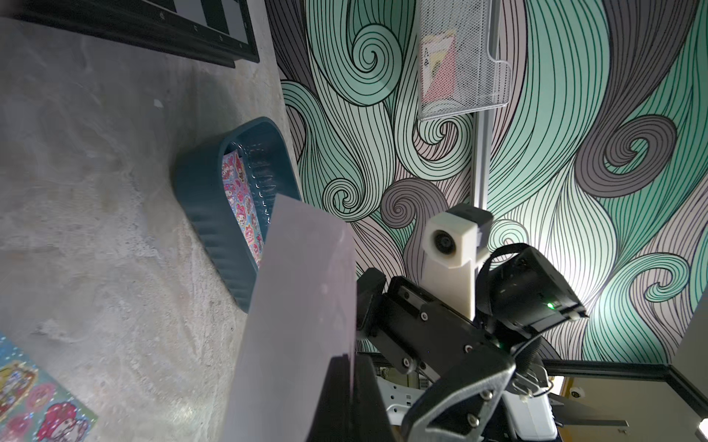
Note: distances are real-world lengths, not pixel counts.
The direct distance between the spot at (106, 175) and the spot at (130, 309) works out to 4 inches.
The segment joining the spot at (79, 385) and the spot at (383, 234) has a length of 23 inches.
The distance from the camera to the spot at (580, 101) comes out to 20 inches.
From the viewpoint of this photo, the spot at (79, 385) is 7 inches away.
